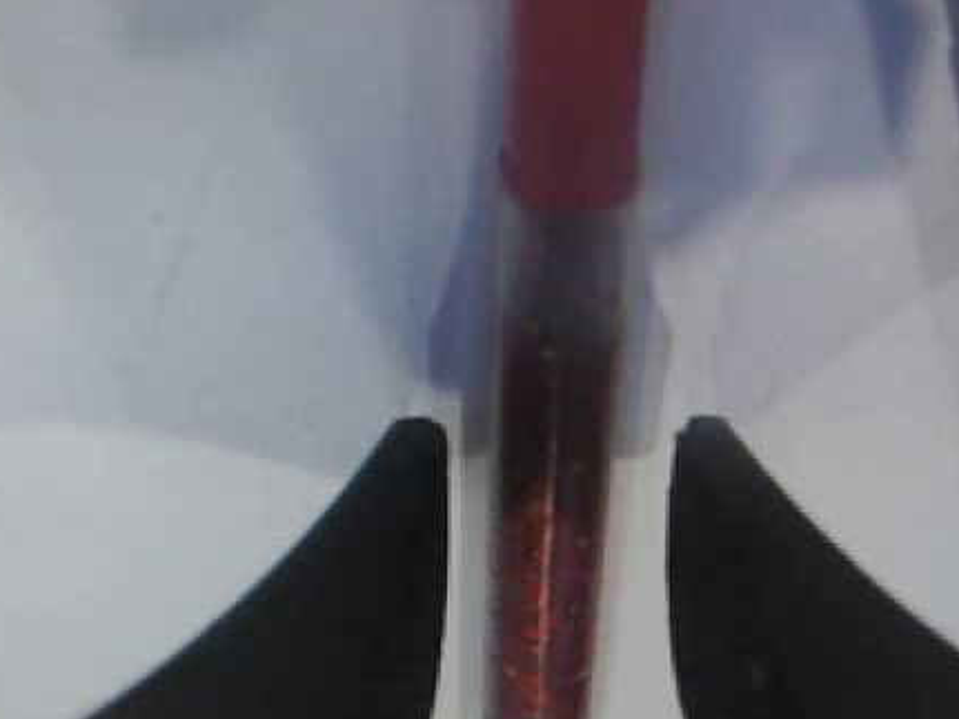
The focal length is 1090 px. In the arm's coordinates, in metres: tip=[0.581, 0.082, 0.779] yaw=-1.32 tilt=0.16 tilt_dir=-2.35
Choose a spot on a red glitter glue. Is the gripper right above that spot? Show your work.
Red glitter glue: at (559, 379)
Where the gripper would land: (559, 497)
Gap right in the image ≈ 0.000 m
Gap up in the image ≈ 0.016 m
Image right, in the arm's axes = (cos(yaw), sin(yaw)) = (cos(-1.32), sin(-1.32)) = (0.248, -0.969)
Image up, in the arm's axes = (-sin(yaw), cos(yaw)) = (0.969, 0.248)
Move = gap right × image right + gap up × image up = 0.000 × (0.248, -0.969) + 0.016 × (0.969, 0.248) = (0.016, 0.004) m
Goal = tip + move = (0.581, 0.082) + (0.016, 0.004) = (0.597, 0.086) m
Length of the move = √(0.016² + 0.004²) = 0.016 m
Lined up (within 0.02 m)? 0.016 < 0.02, so yes
